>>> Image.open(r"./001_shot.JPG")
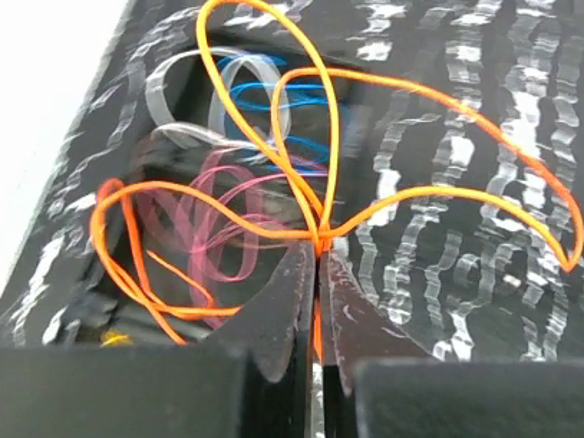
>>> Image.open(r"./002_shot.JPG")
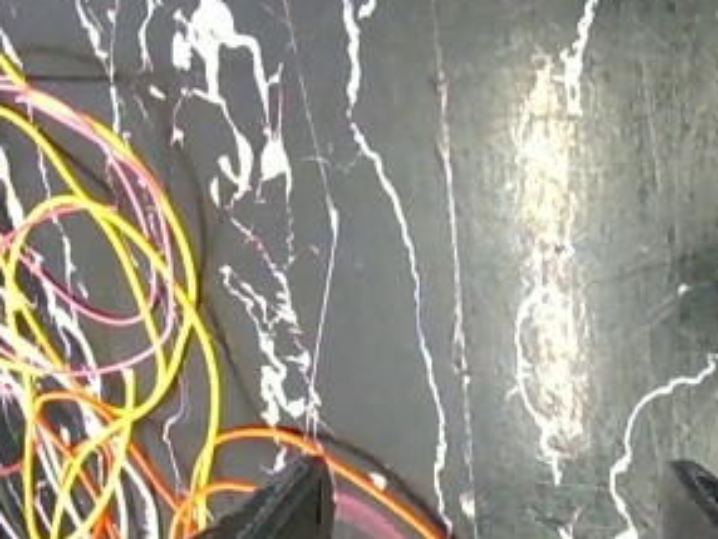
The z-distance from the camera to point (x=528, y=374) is 177mm.
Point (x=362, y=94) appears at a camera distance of 188mm.
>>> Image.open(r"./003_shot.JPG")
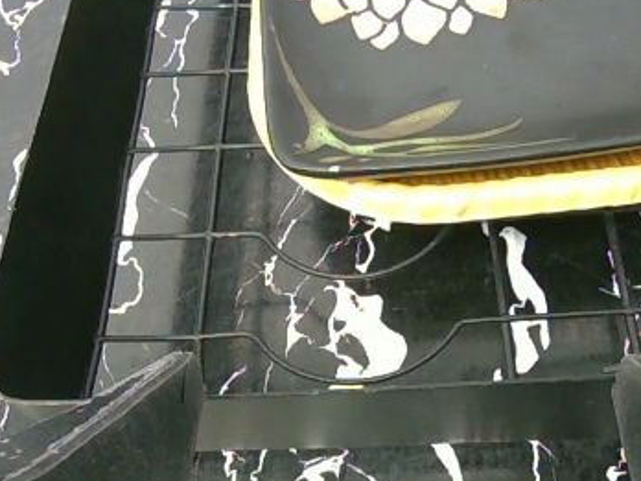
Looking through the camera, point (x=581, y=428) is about 179mm away.
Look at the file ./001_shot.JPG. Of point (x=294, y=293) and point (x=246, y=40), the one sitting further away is point (x=246, y=40).
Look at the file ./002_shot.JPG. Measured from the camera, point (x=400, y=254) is 193mm away.
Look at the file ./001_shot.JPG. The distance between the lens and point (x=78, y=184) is 500mm.
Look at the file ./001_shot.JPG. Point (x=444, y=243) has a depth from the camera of 468mm.
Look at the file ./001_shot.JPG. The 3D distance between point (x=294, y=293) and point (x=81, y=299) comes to 345mm.
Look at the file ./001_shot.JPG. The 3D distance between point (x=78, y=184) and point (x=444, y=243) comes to 321mm.
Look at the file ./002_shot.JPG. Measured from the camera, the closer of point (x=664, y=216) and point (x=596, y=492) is point (x=664, y=216).
